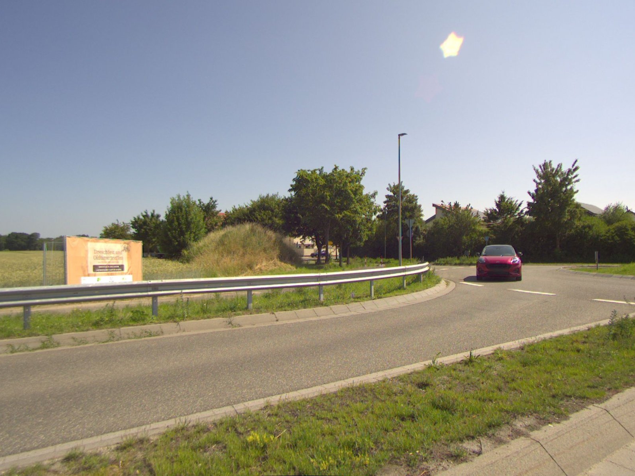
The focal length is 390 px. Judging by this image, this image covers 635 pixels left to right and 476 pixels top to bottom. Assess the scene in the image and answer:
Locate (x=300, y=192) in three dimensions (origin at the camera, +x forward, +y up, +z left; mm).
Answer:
(30063, 3350, 1323)

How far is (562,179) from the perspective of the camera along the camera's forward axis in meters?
43.4

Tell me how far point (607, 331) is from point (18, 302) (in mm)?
9082

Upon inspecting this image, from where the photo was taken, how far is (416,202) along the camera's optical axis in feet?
190

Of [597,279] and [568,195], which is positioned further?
[568,195]

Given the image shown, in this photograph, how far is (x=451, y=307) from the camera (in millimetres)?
9394

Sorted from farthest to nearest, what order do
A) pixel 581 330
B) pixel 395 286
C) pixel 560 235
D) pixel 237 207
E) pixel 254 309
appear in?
1. pixel 237 207
2. pixel 560 235
3. pixel 395 286
4. pixel 254 309
5. pixel 581 330

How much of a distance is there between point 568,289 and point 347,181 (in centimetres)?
1891

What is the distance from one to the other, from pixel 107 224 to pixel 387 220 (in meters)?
49.0

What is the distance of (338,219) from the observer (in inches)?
1257

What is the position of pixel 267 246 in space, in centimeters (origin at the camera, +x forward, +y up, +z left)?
(2670, -55, 345)

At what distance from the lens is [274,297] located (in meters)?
11.2

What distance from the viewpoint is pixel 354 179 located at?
34.3 m

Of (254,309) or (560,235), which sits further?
(560,235)

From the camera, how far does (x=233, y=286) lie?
326 inches

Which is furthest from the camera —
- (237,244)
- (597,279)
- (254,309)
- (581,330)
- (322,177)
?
(322,177)

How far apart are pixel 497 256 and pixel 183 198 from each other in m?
35.5

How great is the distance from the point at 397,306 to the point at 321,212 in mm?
21811

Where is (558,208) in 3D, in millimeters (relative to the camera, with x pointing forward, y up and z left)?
(43198, 3022, -26005)

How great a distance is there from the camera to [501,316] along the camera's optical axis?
8.19m

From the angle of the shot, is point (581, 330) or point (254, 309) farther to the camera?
point (254, 309)

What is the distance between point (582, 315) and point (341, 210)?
2162cm

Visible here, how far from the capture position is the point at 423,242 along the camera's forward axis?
55466 millimetres
